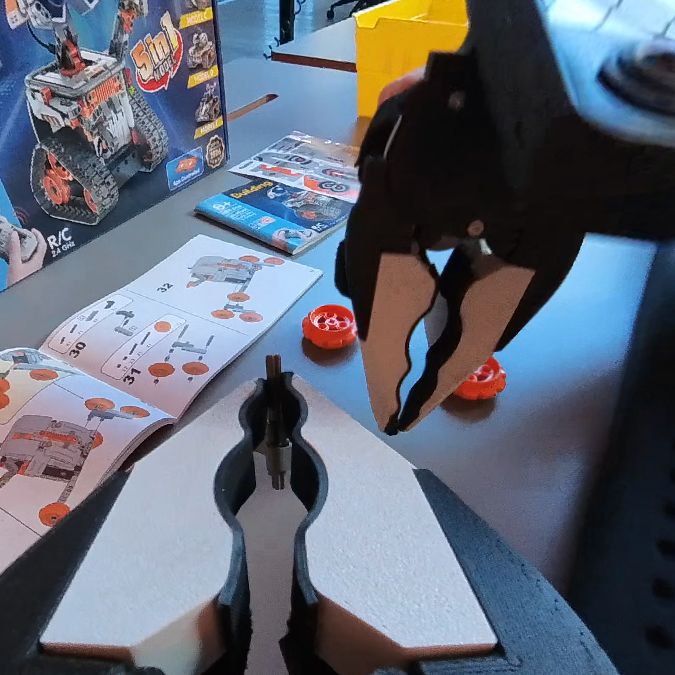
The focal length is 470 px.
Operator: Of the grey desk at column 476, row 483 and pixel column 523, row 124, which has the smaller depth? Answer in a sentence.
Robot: From the camera's viewpoint, the closer of the grey desk at column 476, row 483 and pixel column 523, row 124 is pixel column 523, row 124.
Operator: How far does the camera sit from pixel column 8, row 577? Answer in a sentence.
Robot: The camera sees pixel column 8, row 577 at a depth of 6.2 cm.
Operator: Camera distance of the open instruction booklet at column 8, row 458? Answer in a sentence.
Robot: Looking through the camera, the open instruction booklet at column 8, row 458 is about 22.4 cm away.
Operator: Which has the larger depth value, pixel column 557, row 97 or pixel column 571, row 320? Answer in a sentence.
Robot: Given pixel column 557, row 97 and pixel column 571, row 320, the farther one from the lens is pixel column 571, row 320.
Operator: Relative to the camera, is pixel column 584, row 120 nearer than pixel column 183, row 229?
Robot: yes
